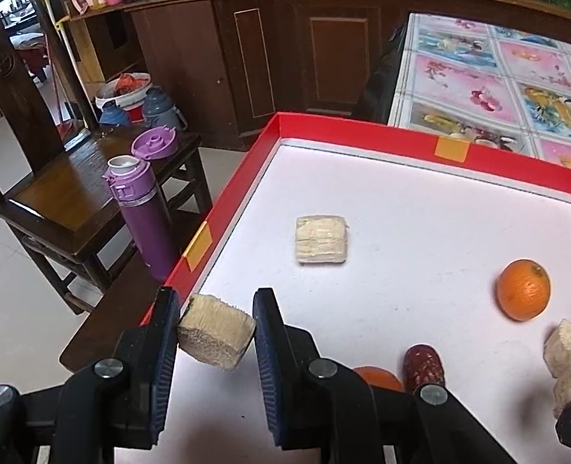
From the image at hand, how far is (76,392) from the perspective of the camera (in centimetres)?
6.5

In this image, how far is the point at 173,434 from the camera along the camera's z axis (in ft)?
0.459

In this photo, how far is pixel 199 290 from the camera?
19.2cm

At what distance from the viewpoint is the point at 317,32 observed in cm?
128.8

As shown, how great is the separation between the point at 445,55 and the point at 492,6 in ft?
2.942

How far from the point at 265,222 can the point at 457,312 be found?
0.125m

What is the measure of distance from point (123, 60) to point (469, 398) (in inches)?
83.96

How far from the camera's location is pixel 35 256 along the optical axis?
853 millimetres

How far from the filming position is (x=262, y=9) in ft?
4.101

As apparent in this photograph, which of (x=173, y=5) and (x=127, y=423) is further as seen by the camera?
(x=173, y=5)

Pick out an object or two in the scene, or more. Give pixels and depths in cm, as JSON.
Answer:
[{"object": "purple bottle", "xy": [140, 216], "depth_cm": 46.3}]

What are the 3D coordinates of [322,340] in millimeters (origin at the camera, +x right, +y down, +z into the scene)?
(19, 52, 173)

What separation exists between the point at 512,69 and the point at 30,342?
56.56 inches

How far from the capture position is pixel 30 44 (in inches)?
93.92

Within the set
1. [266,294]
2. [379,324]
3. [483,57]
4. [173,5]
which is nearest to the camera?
[266,294]

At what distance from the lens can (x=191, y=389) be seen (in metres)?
0.155

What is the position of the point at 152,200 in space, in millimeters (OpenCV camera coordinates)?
(-172, -41, 460)

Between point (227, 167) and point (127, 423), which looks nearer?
point (127, 423)
